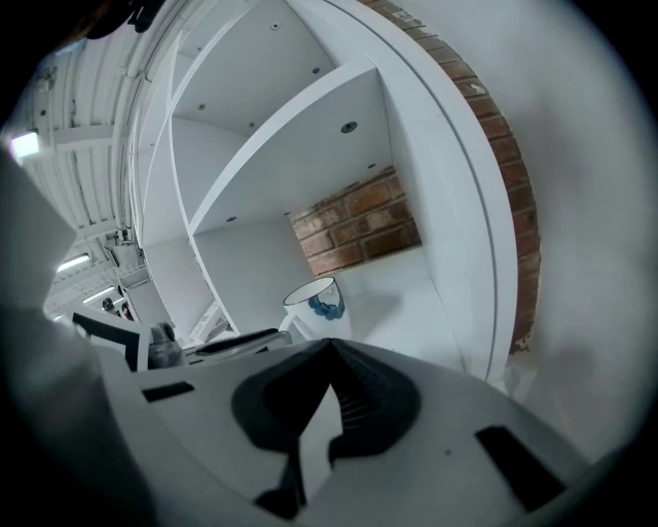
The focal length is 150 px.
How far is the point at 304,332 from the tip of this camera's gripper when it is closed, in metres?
0.09

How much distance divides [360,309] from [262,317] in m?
0.18

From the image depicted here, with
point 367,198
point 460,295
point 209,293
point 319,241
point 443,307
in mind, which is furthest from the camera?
point 209,293

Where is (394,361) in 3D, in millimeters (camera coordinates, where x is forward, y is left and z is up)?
(64, -30, -47)

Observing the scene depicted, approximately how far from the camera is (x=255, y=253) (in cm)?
25.3

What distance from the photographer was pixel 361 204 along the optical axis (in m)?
0.37

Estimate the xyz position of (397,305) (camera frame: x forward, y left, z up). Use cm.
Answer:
(25.4, -11.5, -7.1)

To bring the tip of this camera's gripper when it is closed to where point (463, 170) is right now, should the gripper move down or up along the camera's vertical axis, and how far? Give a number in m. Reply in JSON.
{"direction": "up", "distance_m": 0.096}

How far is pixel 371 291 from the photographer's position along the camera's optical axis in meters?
0.34

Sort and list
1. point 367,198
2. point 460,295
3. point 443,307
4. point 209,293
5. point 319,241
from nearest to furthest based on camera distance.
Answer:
point 460,295
point 443,307
point 367,198
point 319,241
point 209,293

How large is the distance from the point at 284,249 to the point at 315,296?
0.602ft

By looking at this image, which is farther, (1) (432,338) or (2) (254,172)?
(1) (432,338)

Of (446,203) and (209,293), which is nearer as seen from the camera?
(446,203)

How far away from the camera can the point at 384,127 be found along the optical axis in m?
0.12

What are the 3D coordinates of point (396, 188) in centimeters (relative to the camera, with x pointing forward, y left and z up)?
(32.9, -15.2, 17.8)

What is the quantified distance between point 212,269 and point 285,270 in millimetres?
143

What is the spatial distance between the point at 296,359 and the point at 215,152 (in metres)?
0.35

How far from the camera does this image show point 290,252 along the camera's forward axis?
0.34m

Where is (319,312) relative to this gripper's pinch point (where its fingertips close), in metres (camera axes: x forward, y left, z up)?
(0.069, 0.008, -0.003)

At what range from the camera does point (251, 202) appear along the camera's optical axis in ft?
0.57

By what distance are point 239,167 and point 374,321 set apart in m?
0.27

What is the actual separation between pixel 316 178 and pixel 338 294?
156 millimetres

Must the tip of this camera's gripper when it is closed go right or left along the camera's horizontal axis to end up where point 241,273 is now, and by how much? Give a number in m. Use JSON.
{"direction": "left", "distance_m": 0.133}

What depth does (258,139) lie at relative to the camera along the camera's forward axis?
0.293 ft

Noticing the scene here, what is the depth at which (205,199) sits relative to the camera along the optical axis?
0.13 metres

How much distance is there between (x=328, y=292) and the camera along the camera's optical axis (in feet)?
0.60

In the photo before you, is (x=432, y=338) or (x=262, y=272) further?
(x=262, y=272)
